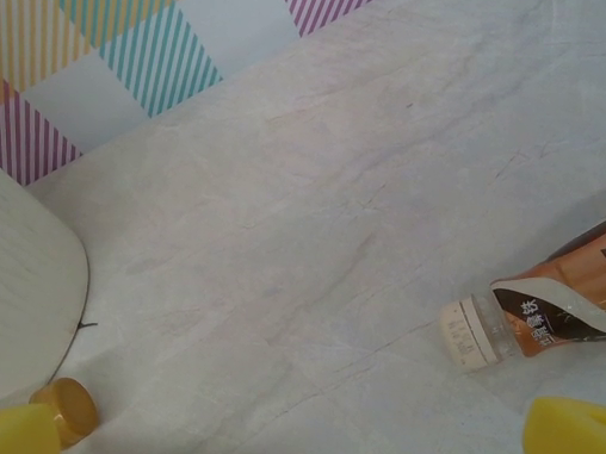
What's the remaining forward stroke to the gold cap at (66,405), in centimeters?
Around 13.9 centimeters forward.
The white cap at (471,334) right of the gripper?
Yes.
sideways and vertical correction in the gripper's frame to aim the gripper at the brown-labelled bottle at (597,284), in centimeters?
You'd move 12.8 centimeters to the right and 2.5 centimeters down.
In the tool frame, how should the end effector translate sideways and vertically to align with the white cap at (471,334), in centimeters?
To line the gripper up with the white cap at (471,334) in its own frame, it should move 8.5 centimeters to the right and 5.7 centimeters down.
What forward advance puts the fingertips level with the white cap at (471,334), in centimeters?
About 10.7 centimeters, forward only.
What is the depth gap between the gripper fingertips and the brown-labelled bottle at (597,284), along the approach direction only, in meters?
I'd say 0.097 meters.
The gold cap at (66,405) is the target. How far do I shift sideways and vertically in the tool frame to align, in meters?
The in-plane displacement from the gripper axis to the gold cap at (66,405) amounts to 0.130 meters to the left and 0.134 meters down.
